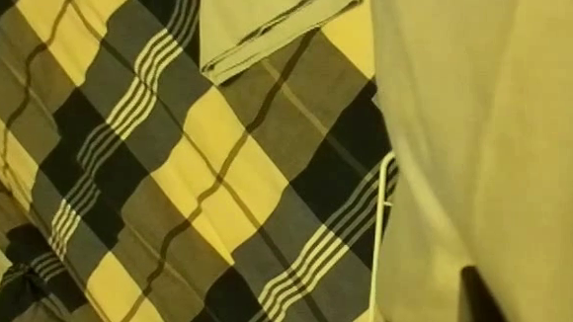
which one is more distant the point at (25, 207) or the point at (300, 120) the point at (25, 207)
Give me the depth of the point at (123, 82). [meters] A rough figure will do. approx. 0.94 metres
Report the depth value at the point at (62, 14). [meters] A rough figure will do. approx. 0.99 metres
Tell me how far into the scene the point at (82, 285) sits, measured from the camera. [meters] A rough figure will do. approx. 1.05 metres
